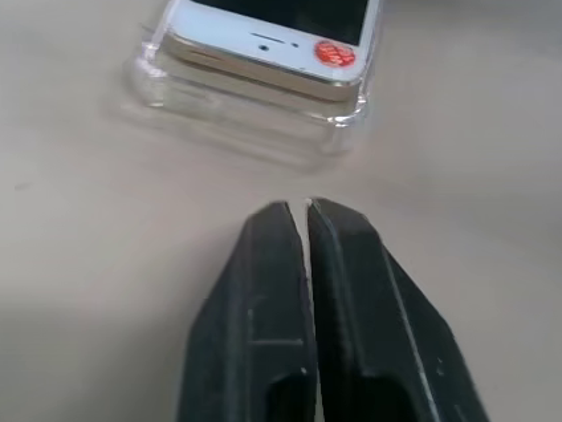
**Depth check: which is nearer the camera, the spot at x=546, y=74 or the spot at x=150, y=153? Answer in a sentence.**
The spot at x=150, y=153 is the nearer one.

**Give me the range from the camera to the spot at x=255, y=235. No need to be exact. Tell me briefly.**
Roughly 0.08 m from the viewpoint.

**Are the camera and the spot at x=163, y=178 less than 0.2 m apart?**
yes

**How far apart are the spot at x=150, y=153 and the spot at x=546, y=74 in real space, point to point? No need to be exact. Tell me briefly.**
Straight line: 0.13 m.

**Estimate the true distance between the spot at x=255, y=235 and the spot at x=263, y=178. No need to be exact. Tell me briefly.**
~0.05 m

**What's the length of the vector from the spot at x=256, y=90 to the spot at x=163, y=178? No need to be exact. Tell me briefly.**
0.03 m or so.

